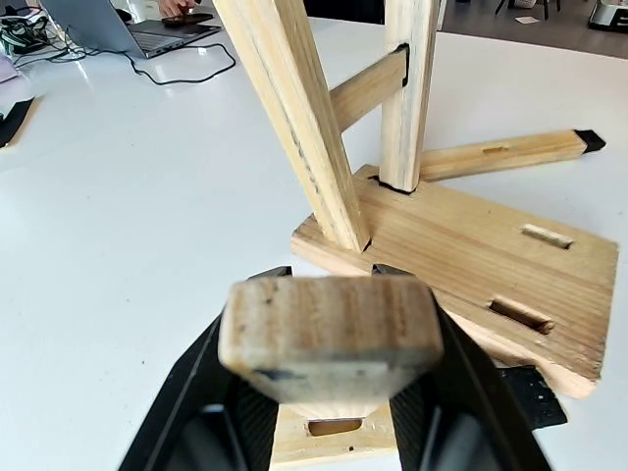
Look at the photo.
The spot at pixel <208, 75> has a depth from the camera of 0.580 metres.
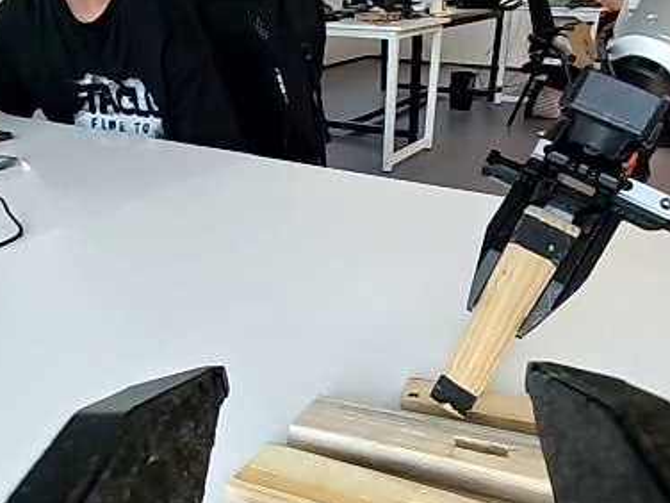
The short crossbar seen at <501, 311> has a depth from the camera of 0.265 metres.
